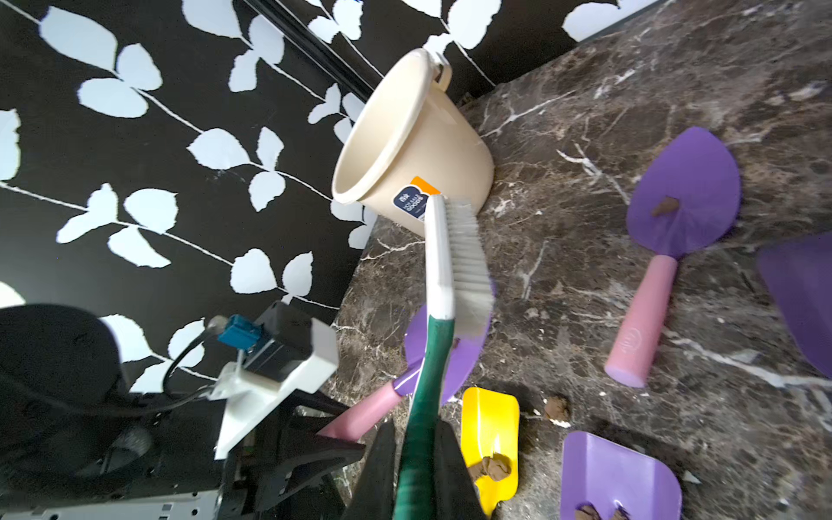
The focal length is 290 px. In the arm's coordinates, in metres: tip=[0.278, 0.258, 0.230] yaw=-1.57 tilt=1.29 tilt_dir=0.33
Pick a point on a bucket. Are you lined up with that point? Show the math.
Bucket: pixel (414, 152)
Where the gripper would land if it went straight down: (632, 479)
Offset right in the picture: about -0.064 m
Offset up in the picture: about 0.299 m
Picture right, in the arm's axes = (cos(yaw), sin(yaw)) = (cos(-1.57), sin(-1.57)) = (0.001, -1.000)
Picture up, in the arm's axes = (-sin(yaw), cos(yaw)) = (1.000, 0.001)
Move = offset right * picture right + offset up * picture up = -0.064 * (0.001, -1.000) + 0.299 * (1.000, 0.001) = (0.299, 0.064) m
Goal = tip + move = (0.278, 0.258) + (0.299, 0.064) = (0.577, 0.322) m
Length of the move = sqrt(0.299^2 + 0.064^2) = 0.306 m
Lined up (within 0.02 m)? 0.306 >= 0.02, so no
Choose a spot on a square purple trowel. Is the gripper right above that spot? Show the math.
Square purple trowel: pixel (611, 477)
Where the gripper would land if it went straight down: (632, 479)
Offset right in the picture: about -0.014 m
Offset up in the picture: about 0.002 m
Picture right, in the arm's axes = (cos(yaw), sin(yaw)) = (cos(-1.57), sin(-1.57)) = (0.001, -1.000)
Picture up, in the arm's axes = (-sin(yaw), cos(yaw)) = (1.000, 0.001)
Move = offset right * picture right + offset up * picture up = -0.014 * (0.001, -1.000) + 0.002 * (1.000, 0.001) = (0.002, 0.014) m
Goal = tip + move = (0.278, 0.258) + (0.002, 0.014) = (0.280, 0.272) m
Length of the move = sqrt(0.002^2 + 0.014^2) = 0.014 m
Lined up (within 0.02 m)? 0.014 < 0.02, so yes
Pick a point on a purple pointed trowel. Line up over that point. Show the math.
Purple pointed trowel: pixel (683, 210)
Where the gripper would land if it went straight down: (632, 479)
Offset right in the picture: about 0.109 m
Offset up in the picture: about 0.170 m
Picture right, in the arm's axes = (cos(yaw), sin(yaw)) = (cos(-1.57), sin(-1.57)) = (0.001, -1.000)
Picture up, in the arm's axes = (-sin(yaw), cos(yaw)) = (1.000, 0.001)
Move = offset right * picture right + offset up * picture up = 0.109 * (0.001, -1.000) + 0.170 * (1.000, 0.001) = (0.170, -0.109) m
Goal = tip + move = (0.278, 0.258) + (0.170, -0.109) = (0.448, 0.149) m
Length of the move = sqrt(0.170^2 + (-0.109)^2) = 0.202 m
Lined up before the move (within 0.02 m)? 0.202 >= 0.02, so no
